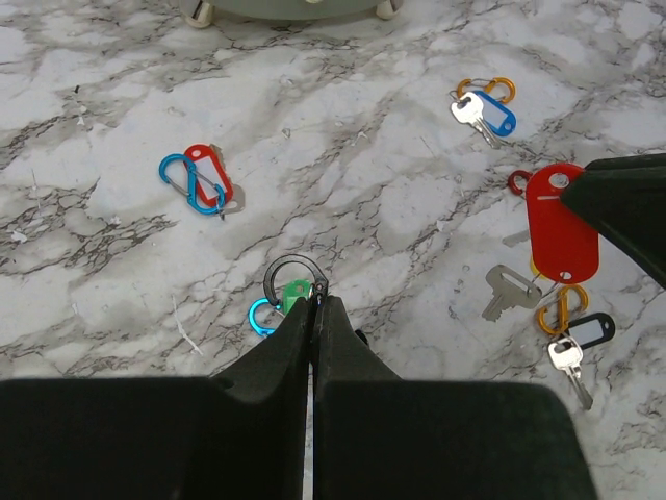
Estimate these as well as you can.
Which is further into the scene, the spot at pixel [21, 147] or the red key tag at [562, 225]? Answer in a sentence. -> Seen from the camera, of the spot at pixel [21, 147] and the red key tag at [562, 225] the further one is the spot at pixel [21, 147].
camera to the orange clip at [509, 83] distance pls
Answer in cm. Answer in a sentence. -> The camera sees the orange clip at [509, 83] at a depth of 34.4 centimeters.
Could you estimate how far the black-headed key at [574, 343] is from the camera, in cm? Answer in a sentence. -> The camera is separated from the black-headed key at [574, 343] by 29.4 centimeters.
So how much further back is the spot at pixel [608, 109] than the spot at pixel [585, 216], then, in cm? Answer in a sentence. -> How much farther the spot at pixel [608, 109] is than the spot at pixel [585, 216] from the camera: 23.7 centimeters.
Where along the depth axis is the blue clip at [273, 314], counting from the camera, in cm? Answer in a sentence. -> The range from the camera to the blue clip at [273, 314] is 26.7 centimeters.
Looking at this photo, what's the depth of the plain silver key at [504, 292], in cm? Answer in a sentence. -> From where the picture was taken, the plain silver key at [504, 292] is about 30.3 centimeters away.
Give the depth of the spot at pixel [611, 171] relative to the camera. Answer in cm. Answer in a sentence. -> Seen from the camera, the spot at pixel [611, 171] lies at a depth of 12.4 centimeters.
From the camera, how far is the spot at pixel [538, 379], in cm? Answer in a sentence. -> The spot at pixel [538, 379] is at a depth of 29.1 centimeters.
